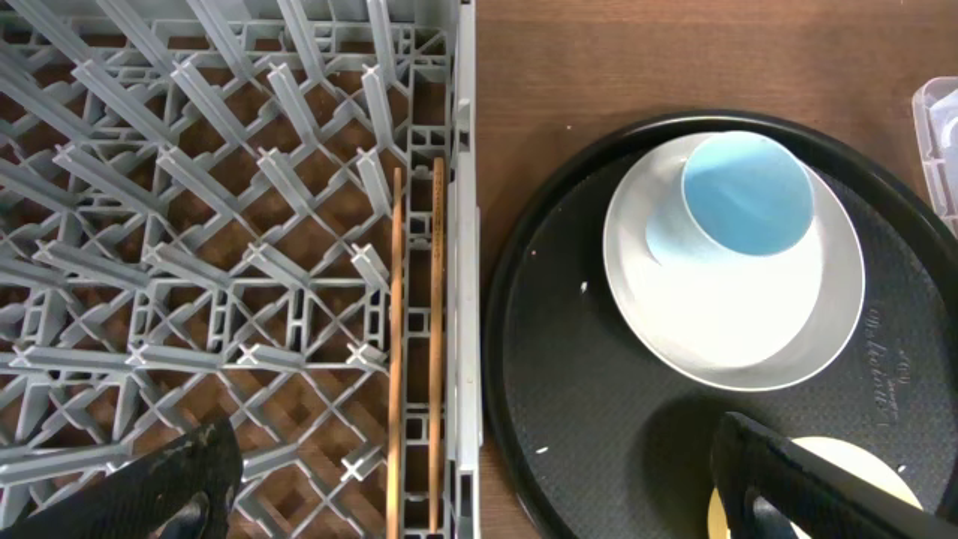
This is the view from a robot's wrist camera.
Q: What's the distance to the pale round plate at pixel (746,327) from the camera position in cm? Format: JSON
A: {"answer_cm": 34.4}
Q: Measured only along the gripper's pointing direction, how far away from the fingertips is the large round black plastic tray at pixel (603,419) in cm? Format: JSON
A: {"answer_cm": 17.7}
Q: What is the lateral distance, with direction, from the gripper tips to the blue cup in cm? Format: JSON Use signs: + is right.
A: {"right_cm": 15.5}
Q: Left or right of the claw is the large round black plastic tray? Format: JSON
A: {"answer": "right"}
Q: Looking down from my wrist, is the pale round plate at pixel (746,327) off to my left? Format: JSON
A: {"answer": false}
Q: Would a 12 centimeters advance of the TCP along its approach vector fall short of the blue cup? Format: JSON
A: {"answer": true}
